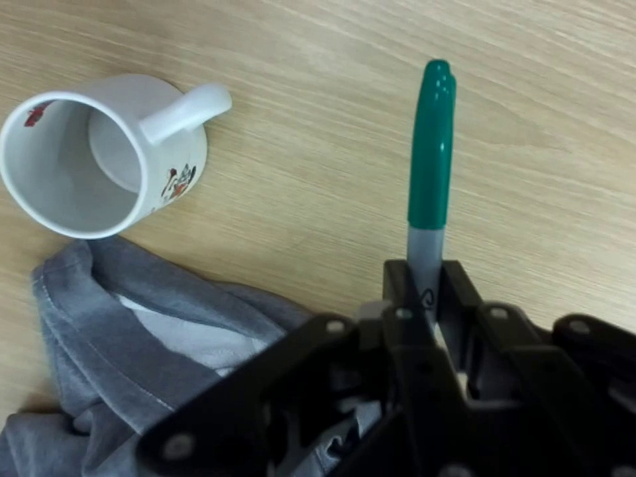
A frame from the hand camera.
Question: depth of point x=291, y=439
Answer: 10.5 cm

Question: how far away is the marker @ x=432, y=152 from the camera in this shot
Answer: 15.0 cm

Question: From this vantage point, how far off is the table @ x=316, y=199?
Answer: 38.2 cm

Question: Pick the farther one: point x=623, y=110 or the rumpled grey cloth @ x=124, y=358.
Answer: the rumpled grey cloth @ x=124, y=358

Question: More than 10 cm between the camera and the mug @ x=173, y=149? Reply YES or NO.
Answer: YES

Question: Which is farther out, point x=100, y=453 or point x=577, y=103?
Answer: point x=100, y=453

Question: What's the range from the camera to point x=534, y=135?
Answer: 35.2 cm

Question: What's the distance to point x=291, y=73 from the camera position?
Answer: 35.2 cm

